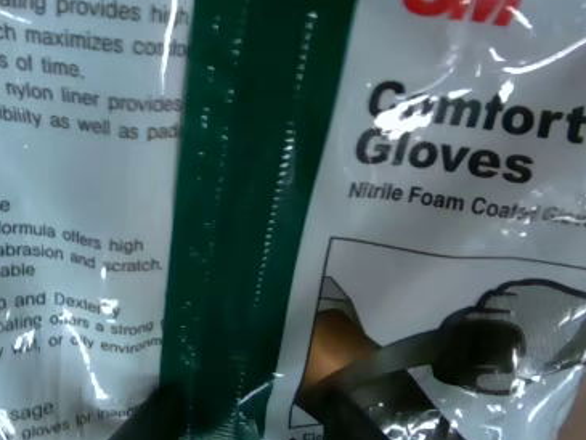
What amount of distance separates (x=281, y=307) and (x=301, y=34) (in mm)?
43

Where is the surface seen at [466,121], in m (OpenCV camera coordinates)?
(0.028, -0.016, 0.087)

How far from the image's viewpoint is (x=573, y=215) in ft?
0.31

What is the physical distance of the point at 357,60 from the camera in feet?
0.26

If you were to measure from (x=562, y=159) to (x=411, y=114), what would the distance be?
2.8 centimetres

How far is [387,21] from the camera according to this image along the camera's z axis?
79 millimetres

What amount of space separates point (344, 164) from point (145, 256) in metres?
0.04

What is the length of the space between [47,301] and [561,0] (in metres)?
0.09

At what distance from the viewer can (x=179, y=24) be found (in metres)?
0.07

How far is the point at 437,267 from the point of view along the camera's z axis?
9.0cm

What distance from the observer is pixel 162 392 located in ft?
0.29

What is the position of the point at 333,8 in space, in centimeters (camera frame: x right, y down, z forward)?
(0.6, -3.1, 7.7)

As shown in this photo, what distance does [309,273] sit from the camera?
8.6 centimetres

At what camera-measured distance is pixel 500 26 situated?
0.08m

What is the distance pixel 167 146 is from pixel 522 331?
70 mm

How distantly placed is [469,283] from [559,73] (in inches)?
1.46

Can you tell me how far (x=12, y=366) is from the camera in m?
0.09

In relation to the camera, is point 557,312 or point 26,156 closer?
point 26,156

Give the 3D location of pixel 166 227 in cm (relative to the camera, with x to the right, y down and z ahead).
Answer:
(-2.1, 0.1, 8.3)
